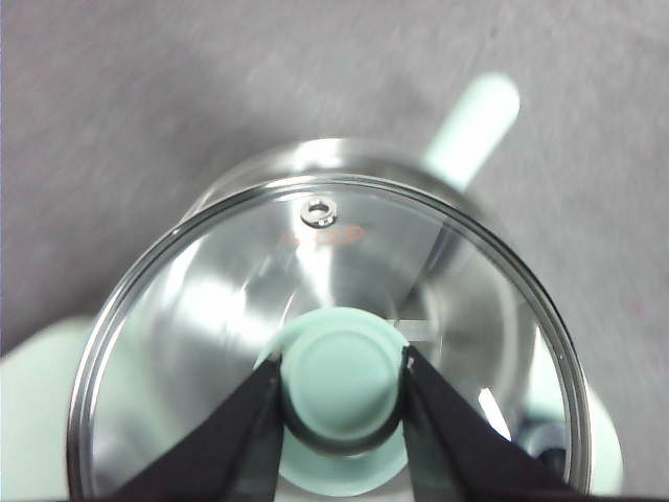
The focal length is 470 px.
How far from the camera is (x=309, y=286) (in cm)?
18.8

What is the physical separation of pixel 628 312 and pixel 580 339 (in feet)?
0.143

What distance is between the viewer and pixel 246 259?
178 millimetres

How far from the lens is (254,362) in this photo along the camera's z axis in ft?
0.624

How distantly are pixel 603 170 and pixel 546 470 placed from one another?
370 mm

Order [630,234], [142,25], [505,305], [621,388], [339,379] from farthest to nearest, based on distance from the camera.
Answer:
[142,25], [630,234], [621,388], [505,305], [339,379]

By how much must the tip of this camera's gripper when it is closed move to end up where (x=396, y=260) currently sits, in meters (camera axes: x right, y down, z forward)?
(0.020, -0.026, 0.062)

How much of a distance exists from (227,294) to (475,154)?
14.3 cm

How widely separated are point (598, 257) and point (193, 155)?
31.6 cm

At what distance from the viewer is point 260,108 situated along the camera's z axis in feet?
1.250

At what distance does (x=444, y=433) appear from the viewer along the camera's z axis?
82mm

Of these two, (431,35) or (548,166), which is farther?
(431,35)

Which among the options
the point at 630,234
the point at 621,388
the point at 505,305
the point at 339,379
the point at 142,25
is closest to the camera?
the point at 339,379

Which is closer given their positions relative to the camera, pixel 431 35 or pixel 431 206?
pixel 431 206

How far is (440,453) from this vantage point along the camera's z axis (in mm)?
84

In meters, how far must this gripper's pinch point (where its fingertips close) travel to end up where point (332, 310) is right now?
0.015

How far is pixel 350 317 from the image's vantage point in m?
0.117

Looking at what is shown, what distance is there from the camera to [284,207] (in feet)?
0.574

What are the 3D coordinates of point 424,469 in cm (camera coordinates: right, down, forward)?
(1.7, 4.4, 9.7)

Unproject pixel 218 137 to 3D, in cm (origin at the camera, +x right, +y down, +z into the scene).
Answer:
(-9.6, -8.9, 37.0)

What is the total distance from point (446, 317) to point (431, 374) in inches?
3.26

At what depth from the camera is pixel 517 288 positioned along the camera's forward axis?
16.7cm

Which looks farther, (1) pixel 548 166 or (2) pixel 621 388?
(1) pixel 548 166

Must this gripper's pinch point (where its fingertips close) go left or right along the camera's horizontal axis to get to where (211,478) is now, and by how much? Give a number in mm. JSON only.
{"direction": "left", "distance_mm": 21}

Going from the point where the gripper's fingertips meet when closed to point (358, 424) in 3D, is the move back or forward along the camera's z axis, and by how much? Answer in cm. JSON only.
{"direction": "back", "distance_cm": 1.9}

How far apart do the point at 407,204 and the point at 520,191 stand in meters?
0.230

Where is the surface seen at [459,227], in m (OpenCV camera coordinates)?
(0.042, -0.009, 0.172)
